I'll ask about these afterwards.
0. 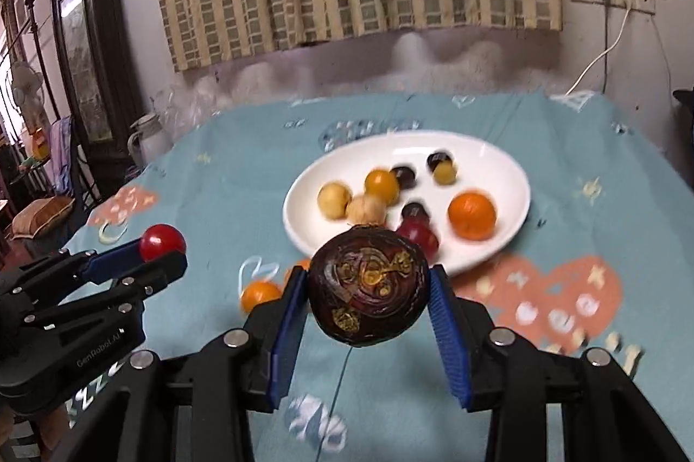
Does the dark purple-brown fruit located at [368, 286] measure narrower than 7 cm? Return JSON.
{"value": true}
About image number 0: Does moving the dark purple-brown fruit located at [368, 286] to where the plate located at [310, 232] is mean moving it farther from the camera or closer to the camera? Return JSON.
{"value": "farther"}
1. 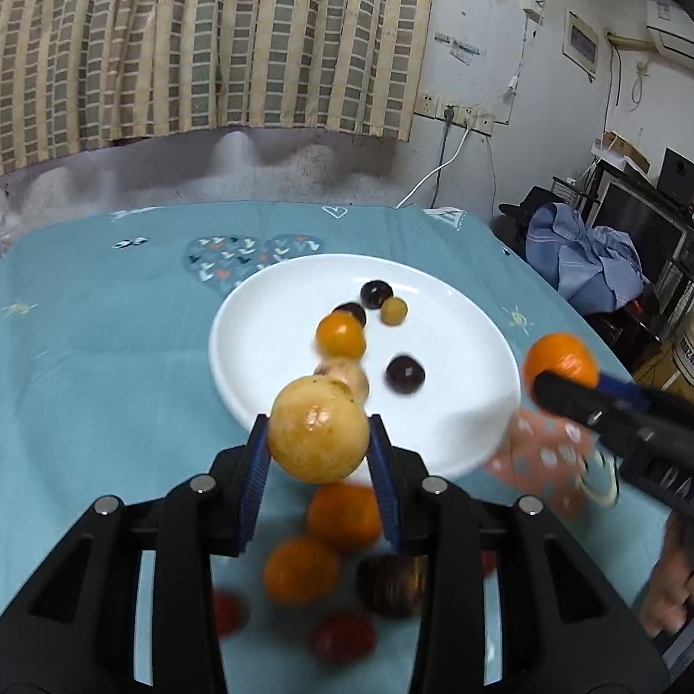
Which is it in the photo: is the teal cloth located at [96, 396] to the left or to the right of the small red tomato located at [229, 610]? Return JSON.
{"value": "left"}
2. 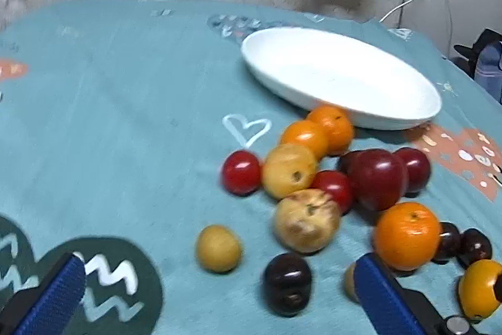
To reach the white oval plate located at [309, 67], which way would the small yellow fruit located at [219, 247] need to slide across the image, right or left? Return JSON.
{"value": "right"}
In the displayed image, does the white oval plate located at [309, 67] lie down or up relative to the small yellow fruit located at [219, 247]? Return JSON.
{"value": "up"}
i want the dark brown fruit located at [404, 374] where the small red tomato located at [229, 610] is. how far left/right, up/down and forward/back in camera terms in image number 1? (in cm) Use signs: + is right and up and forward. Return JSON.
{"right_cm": -11.0, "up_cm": -11.2, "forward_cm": -12.1}
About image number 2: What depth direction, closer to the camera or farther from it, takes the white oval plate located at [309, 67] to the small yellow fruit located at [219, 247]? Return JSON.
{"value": "closer"}
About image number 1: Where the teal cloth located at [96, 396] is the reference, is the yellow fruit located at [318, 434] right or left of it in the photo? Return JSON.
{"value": "right"}
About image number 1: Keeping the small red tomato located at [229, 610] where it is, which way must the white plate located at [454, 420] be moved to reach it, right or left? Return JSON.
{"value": "left"}
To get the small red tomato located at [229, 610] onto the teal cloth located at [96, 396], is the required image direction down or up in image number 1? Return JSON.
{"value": "up"}
